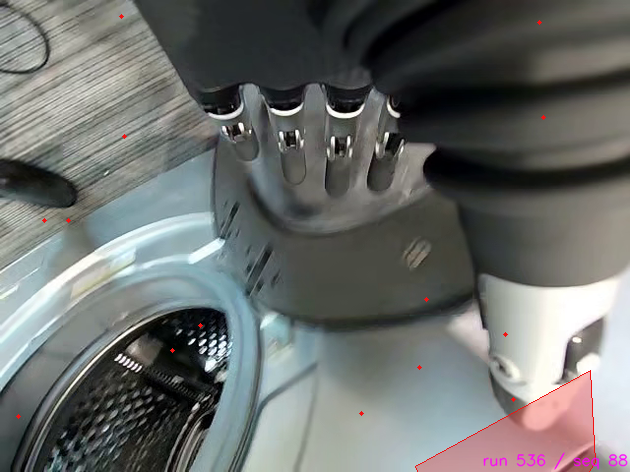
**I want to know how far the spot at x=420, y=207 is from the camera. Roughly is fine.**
19 centimetres from the camera.

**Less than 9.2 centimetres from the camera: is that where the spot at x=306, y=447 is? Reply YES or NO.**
NO.

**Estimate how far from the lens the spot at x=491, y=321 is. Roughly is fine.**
Approximately 7 centimetres.

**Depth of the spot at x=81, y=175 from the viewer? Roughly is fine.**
54 centimetres or so.

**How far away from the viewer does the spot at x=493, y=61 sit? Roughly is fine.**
Roughly 4 centimetres.

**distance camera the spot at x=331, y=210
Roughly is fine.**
Roughly 22 centimetres.

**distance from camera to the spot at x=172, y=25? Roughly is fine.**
6 centimetres from the camera.

